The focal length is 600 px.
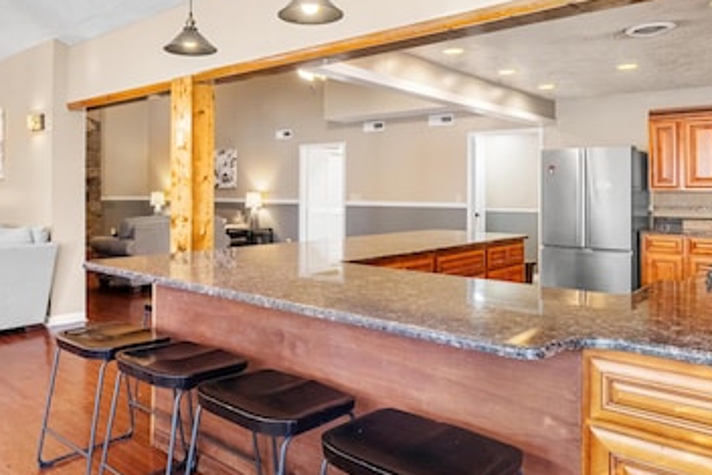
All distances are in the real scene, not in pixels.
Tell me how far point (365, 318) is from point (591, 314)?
0.65 metres

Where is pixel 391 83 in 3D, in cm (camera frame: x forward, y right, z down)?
(467, 27, -123)

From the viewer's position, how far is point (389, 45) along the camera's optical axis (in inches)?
116

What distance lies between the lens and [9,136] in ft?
19.4

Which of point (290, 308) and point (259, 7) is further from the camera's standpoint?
point (259, 7)

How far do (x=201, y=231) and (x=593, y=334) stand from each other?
333cm

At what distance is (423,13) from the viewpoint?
2.73 m

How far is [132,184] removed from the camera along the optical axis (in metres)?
9.81

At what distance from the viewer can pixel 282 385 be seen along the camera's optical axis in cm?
202

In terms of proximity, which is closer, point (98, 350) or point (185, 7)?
point (98, 350)

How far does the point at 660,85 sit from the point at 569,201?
1.42m

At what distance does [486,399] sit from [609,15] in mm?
2663

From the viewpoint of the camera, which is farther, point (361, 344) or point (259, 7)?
point (259, 7)

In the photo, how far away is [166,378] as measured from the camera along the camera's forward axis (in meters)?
2.08

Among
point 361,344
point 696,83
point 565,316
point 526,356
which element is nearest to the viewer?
point 526,356

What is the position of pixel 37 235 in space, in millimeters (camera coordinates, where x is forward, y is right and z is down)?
(5179, -2856, -26)

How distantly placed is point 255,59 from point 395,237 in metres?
1.77

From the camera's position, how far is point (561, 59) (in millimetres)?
4741

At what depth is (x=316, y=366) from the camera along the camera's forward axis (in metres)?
2.30

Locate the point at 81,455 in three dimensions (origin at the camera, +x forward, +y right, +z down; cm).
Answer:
(289, -132, 104)

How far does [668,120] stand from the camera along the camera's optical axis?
20.1 ft

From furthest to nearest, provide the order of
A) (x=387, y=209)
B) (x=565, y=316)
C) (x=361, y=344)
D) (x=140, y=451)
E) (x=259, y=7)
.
(x=387, y=209) > (x=259, y=7) > (x=140, y=451) > (x=361, y=344) > (x=565, y=316)

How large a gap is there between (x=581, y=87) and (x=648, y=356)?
5165 millimetres
